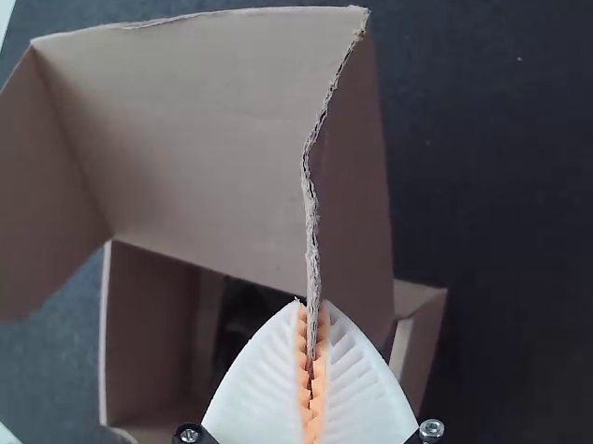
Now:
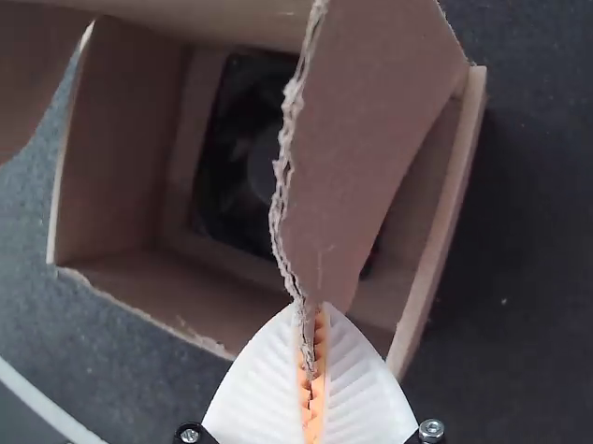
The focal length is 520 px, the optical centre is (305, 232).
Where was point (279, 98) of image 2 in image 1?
hidden
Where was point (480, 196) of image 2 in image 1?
[456, 406]
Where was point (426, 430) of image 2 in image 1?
on the gripper
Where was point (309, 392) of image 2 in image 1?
moved
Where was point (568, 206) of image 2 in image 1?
[531, 406]
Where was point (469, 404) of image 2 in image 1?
out of view
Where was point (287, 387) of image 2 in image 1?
moved
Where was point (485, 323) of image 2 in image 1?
out of view
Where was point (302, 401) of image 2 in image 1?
moved
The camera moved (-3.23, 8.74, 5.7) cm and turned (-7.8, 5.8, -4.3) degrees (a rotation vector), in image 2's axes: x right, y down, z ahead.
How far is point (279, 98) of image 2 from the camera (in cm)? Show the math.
Match in image 1: hidden, so can't triangulate
Depth by eye: about 26.2 cm
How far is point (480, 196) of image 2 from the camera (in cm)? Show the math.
Match in image 1: (456, 406)
Lens distortion: too large to triangulate
Depth by eye: about 24.2 cm
